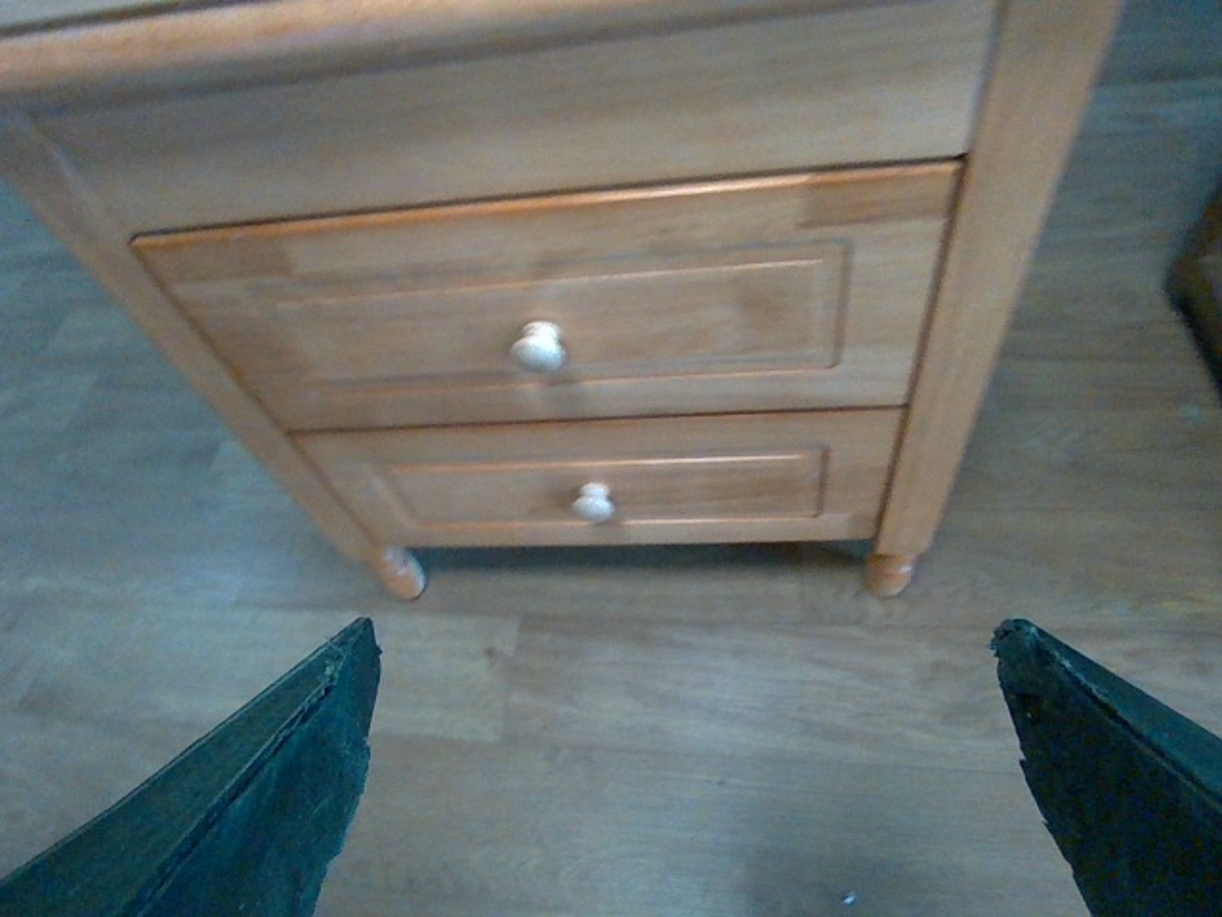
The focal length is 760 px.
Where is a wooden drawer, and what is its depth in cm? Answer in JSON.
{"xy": [842, 85], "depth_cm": 26.9}
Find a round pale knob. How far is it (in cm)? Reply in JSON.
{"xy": [537, 352], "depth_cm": 36.8}
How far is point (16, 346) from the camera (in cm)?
102.3
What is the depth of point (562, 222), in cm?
32.6
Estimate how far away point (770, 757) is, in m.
0.564
